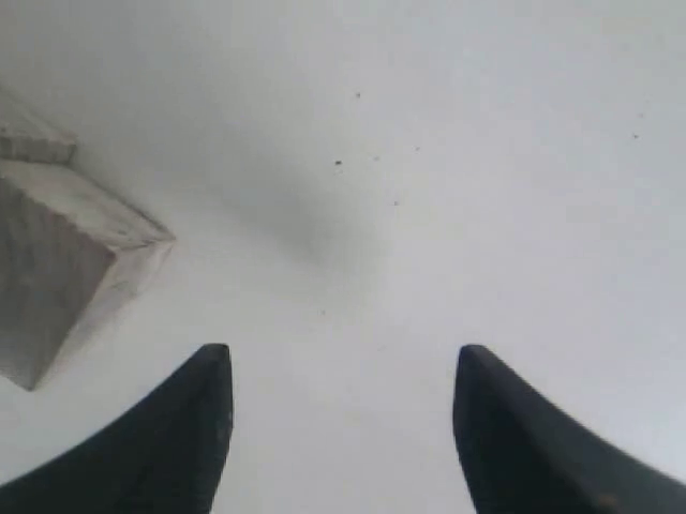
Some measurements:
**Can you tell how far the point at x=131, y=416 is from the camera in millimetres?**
Depth: 86 mm.

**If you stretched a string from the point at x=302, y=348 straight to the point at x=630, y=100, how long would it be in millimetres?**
122 mm or so.

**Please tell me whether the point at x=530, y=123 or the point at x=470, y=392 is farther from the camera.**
The more distant is the point at x=530, y=123.

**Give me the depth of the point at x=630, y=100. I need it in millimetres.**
Approximately 154 mm.

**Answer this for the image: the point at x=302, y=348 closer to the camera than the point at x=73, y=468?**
nope

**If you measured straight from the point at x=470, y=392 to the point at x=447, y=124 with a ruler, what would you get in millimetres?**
81 mm or so.

